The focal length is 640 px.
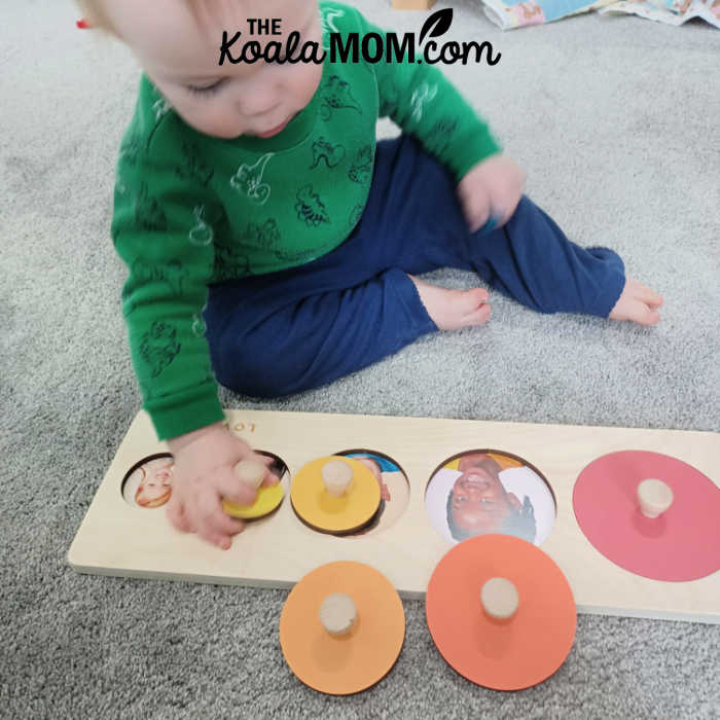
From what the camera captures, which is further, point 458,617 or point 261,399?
point 261,399

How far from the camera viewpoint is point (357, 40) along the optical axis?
62 centimetres

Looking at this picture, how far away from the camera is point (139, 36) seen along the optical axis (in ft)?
1.27

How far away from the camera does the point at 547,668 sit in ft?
1.47

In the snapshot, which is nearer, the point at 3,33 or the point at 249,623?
the point at 249,623

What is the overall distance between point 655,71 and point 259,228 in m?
0.93

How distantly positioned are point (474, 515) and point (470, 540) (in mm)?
42

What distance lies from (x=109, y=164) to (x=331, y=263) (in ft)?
1.82

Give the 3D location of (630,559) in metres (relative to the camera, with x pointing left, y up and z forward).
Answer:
(-0.21, -0.15, 0.50)

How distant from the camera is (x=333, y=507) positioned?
0.54m

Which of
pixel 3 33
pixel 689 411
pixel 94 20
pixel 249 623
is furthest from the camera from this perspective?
pixel 3 33

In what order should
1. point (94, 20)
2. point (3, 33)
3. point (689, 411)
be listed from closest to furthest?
point (94, 20) < point (689, 411) < point (3, 33)

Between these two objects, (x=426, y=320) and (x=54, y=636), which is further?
(x=426, y=320)

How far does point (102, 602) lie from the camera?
0.53 meters

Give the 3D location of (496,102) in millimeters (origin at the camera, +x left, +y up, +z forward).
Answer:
(-235, 444, 1110)

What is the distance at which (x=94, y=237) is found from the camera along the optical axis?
89 cm

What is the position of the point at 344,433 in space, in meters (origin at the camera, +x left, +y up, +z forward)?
(0.01, -0.07, 0.60)

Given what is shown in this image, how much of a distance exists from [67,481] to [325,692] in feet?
1.06

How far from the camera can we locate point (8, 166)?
1055 mm

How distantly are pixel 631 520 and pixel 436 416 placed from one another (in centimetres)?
20

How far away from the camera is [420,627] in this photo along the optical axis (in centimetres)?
49

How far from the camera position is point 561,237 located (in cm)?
71

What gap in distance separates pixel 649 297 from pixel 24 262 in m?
0.79
